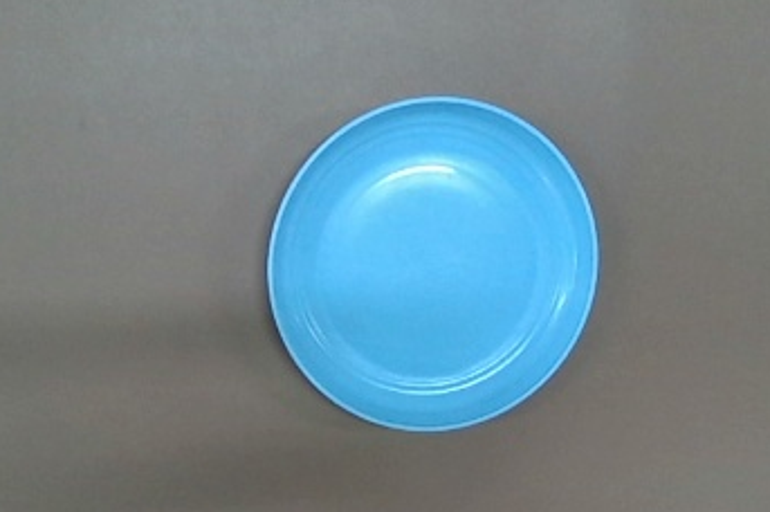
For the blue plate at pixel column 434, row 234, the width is 197 mm.
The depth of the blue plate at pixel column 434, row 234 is 526 mm.
